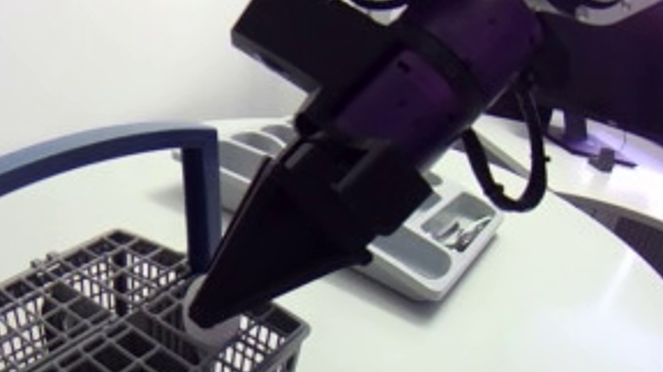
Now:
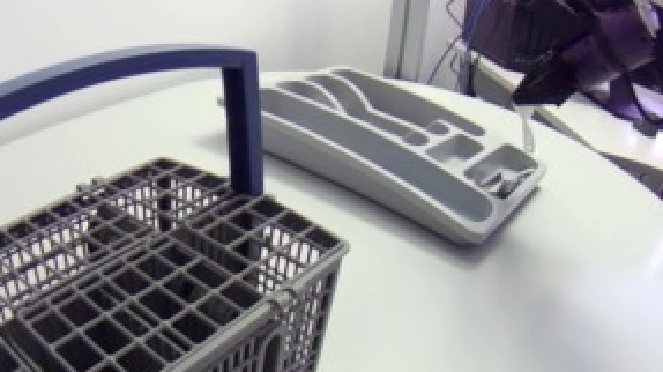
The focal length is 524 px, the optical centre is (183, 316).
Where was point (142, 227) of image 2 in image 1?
[98, 311]
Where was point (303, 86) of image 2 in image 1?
[261, 138]
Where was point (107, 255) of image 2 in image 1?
[63, 343]
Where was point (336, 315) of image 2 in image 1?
out of view
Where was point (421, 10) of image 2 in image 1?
hidden
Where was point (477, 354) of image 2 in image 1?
out of view
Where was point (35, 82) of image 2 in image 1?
out of view
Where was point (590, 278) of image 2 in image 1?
[548, 327]
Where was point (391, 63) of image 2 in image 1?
hidden
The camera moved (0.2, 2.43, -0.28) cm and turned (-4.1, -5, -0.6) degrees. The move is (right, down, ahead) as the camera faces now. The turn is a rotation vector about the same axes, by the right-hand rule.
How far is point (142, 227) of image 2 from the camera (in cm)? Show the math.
Match in image 1: (98, 311)
Lens distortion: small
Corrected for the turn = (98, 311) rotated by (4.1, 5, 0.6) degrees = (144, 273)
Shift in y = 273 − 227 = 46 px
Pixels from centre = 273 − 316 = -43 px
Depth = (focal length × move down − pixels from centre × move ahead) / shift = (524 × 2.43 − (-43) × (-0.28)) / 46 = (1273.32 − 12.04) / 46 = 1261.28 / 46 = 27.4 cm
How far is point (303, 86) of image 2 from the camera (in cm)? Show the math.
Match in image 1: (261, 138)
Lens distortion: too large to triangulate
Depth ≈ 66.6 cm
